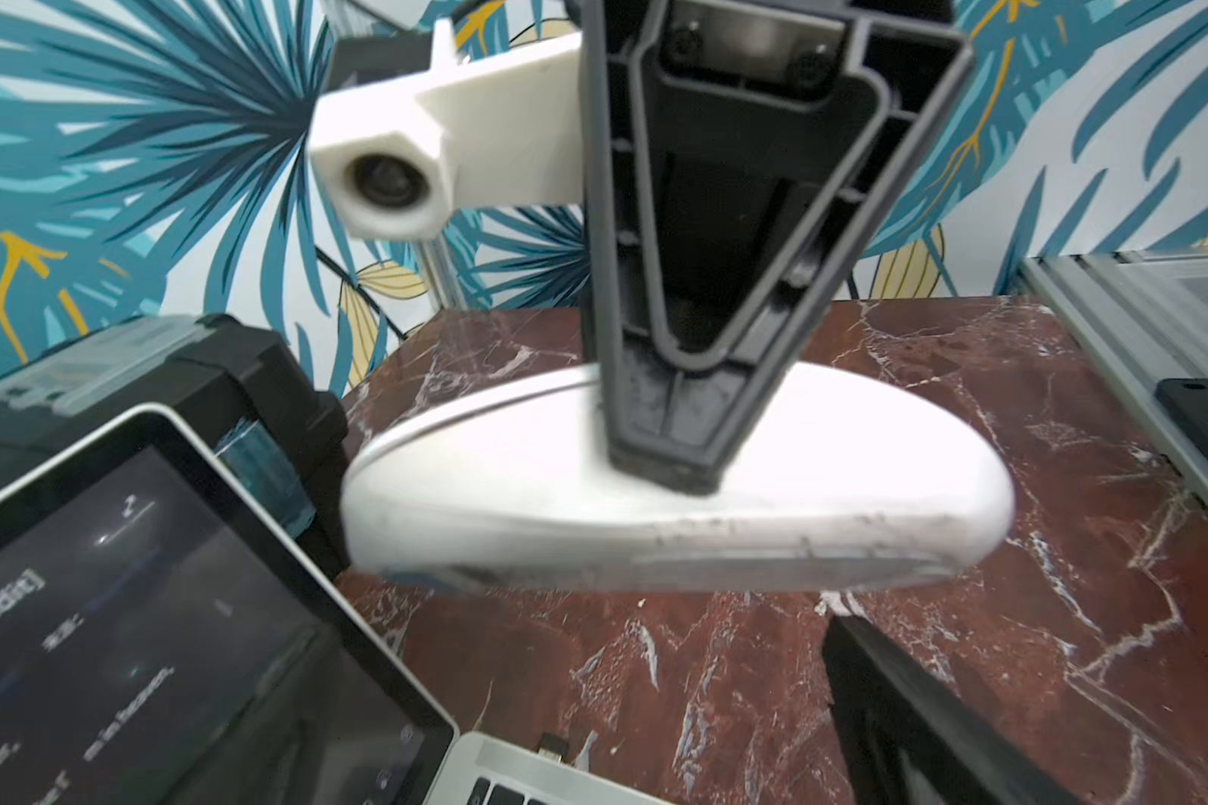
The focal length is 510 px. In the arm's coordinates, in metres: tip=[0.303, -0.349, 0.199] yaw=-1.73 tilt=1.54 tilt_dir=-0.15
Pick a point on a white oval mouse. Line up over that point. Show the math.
White oval mouse: pixel (533, 481)
Going straight down, the gripper lands at: (581, 636)
Gap right in the picture ~ 0.002 m
Gap up in the picture ~ -0.007 m (measured parallel to the ground, though from here the point appears above the landing spot)
Picture right, in the arm's axes = (cos(yaw), sin(yaw)) = (cos(-1.73), sin(-1.73)) = (-0.159, -0.987)
Picture up, in the arm's axes = (-sin(yaw), cos(yaw)) = (0.987, -0.159)
Move = gap right * picture right + gap up * picture up = 0.002 * (-0.159, -0.987) + (-0.007) * (0.987, -0.159) = (-0.007, -0.001) m
New position = tip + move = (0.303, -0.349) + (-0.007, -0.001) = (0.296, -0.350) m
Length of the move = sqrt((-0.007)**2 + (-0.001)**2) = 0.007 m
Lined up before the move (within 0.02 m)? 0.007 < 0.02, so yes
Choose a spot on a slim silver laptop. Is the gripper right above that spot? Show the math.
Slim silver laptop: pixel (109, 645)
Going straight down, the gripper lands at: (581, 636)
Gap right in the picture ~ -0.165 m
Gap up in the picture ~ 0.042 m
Picture right, in the arm's axes = (cos(yaw), sin(yaw)) = (cos(-1.73), sin(-1.73)) = (-0.159, -0.987)
Picture up, in the arm's axes = (-sin(yaw), cos(yaw)) = (0.987, -0.159)
Move = gap right * picture right + gap up * picture up = -0.165 * (-0.159, -0.987) + 0.042 * (0.987, -0.159) = (0.068, 0.156) m
New position = tip + move = (0.303, -0.349) + (0.068, 0.156) = (0.371, -0.193) m
Length of the move = sqrt(0.068**2 + 0.156**2) = 0.170 m
Lined up (within 0.02 m)? 0.170 >= 0.02, so no
